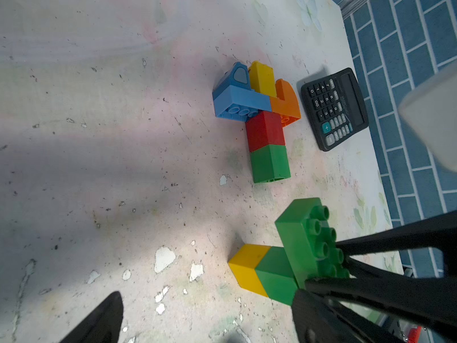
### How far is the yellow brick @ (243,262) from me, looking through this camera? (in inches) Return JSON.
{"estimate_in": 7}

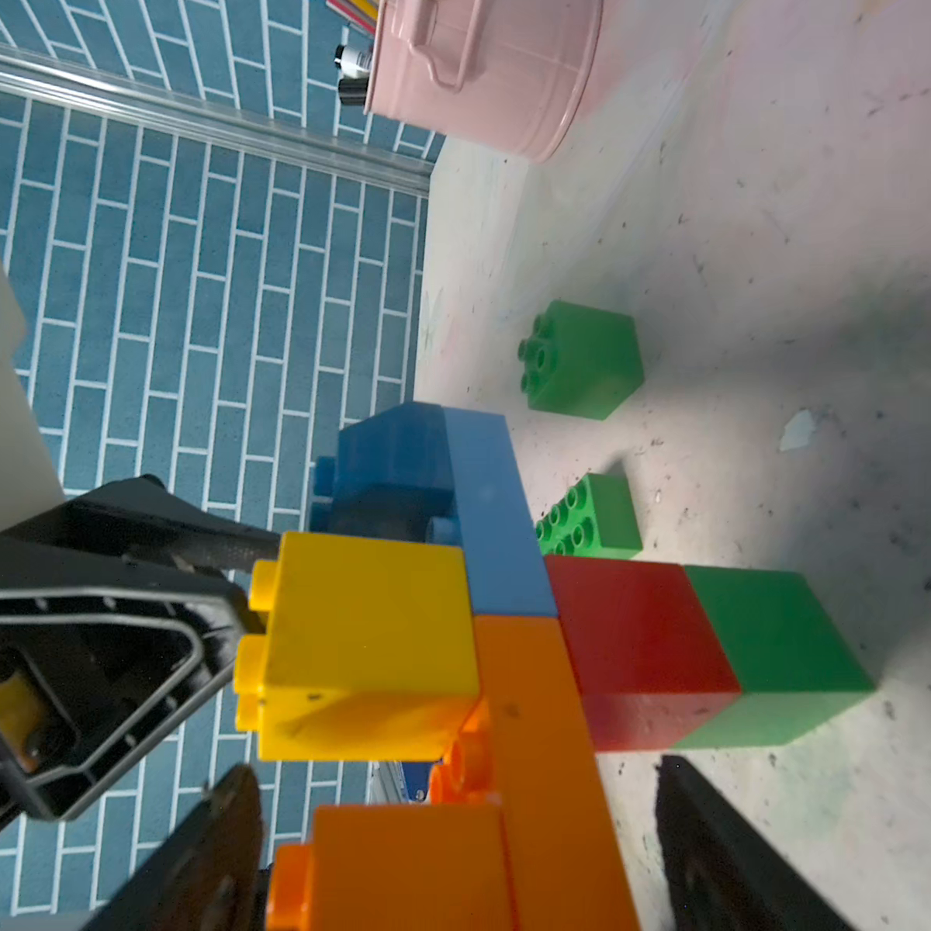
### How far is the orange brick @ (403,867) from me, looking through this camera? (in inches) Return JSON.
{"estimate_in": 3}

